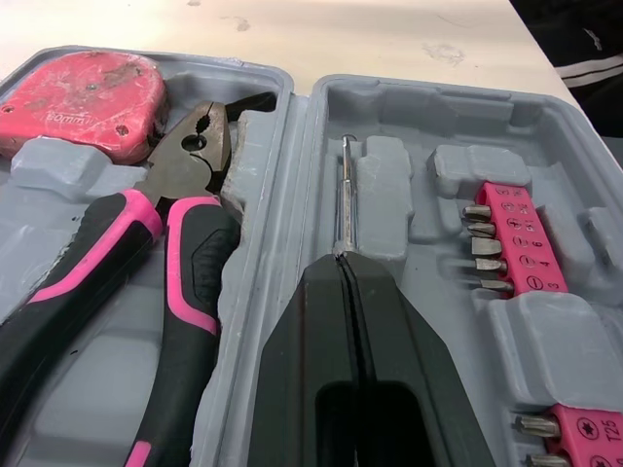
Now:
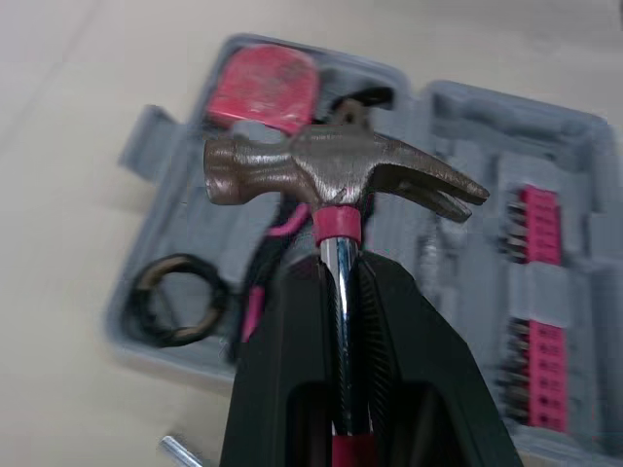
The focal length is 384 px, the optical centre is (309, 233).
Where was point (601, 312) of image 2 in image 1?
out of view
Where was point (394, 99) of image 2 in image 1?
[276, 103]
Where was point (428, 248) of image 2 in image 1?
hidden
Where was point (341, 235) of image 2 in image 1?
moved
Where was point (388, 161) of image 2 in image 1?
moved
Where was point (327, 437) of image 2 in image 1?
on the gripper
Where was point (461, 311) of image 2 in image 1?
hidden
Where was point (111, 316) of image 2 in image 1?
out of view
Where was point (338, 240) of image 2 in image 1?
moved
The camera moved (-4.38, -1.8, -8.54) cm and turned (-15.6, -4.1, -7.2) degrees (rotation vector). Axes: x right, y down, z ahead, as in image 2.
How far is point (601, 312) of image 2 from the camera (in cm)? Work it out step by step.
In image 1: out of view, so can't triangulate
Depth by eye ≈ 18.9 cm
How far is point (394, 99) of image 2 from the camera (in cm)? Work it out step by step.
In image 1: (276, 103)
Lens distortion: small
Corrected for the turn = (276, 103) rotated by (15.6, 4.1, 7.2) degrees = (327, -30)
Disparity in y = -30 - 99 = -129 px
Pixels from centre = -30 - 233 = -263 px
Depth = (focal length * move down - pixels from centre * move ahead) / disparity = (384 * (-1.8) - (-263) * (-8.54)) / (-129) = (-691.2 - 2246.02) / (-129) = -2937.22 / (-129) = 22.8 cm
